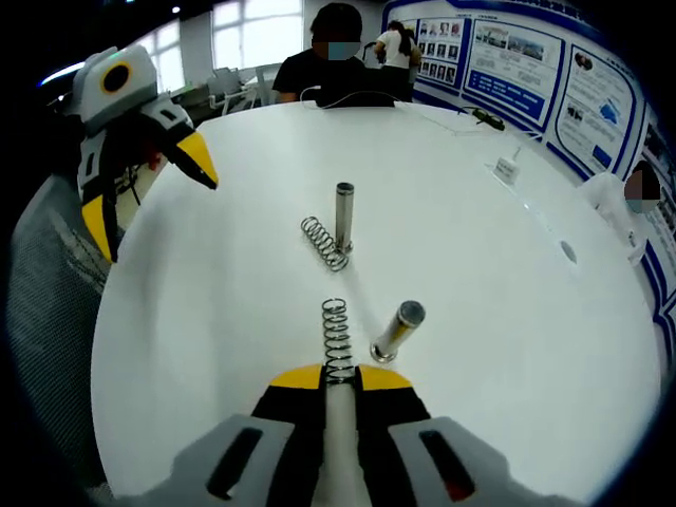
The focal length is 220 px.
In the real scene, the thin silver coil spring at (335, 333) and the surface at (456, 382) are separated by 8.7 cm, point to point.
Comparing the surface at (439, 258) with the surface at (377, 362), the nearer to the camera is the surface at (377, 362).
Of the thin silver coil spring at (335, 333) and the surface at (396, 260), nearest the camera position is the thin silver coil spring at (335, 333).
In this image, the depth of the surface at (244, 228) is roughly 19.0 cm.
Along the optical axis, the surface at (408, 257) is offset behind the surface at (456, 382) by 6.2 cm.
